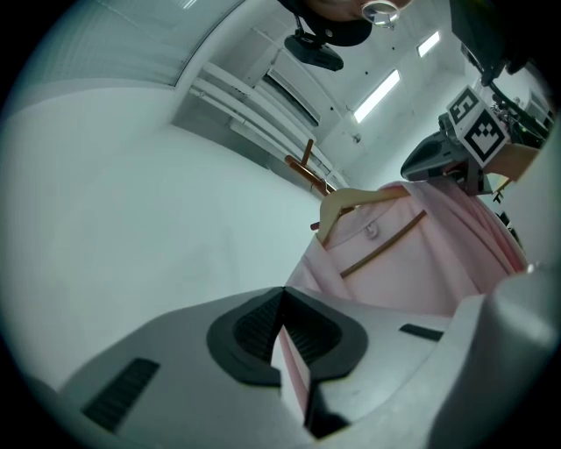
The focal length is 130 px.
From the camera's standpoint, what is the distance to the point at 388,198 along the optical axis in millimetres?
194

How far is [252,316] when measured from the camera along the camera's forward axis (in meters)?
0.064

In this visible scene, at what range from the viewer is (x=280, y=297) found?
0.303 feet

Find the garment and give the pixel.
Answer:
(422, 262)

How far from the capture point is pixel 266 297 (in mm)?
82

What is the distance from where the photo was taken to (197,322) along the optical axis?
5.0cm

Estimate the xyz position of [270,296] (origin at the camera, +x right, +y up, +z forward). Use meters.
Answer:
(-0.008, -0.051, 0.084)

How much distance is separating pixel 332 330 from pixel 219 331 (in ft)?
0.185

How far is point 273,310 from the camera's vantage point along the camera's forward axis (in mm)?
86

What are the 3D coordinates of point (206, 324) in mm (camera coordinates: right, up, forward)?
(-36, -49, 49)

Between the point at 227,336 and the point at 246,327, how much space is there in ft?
0.059

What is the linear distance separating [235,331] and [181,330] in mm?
27

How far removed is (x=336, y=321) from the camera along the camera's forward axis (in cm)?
5.7

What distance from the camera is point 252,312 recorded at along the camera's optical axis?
0.213ft
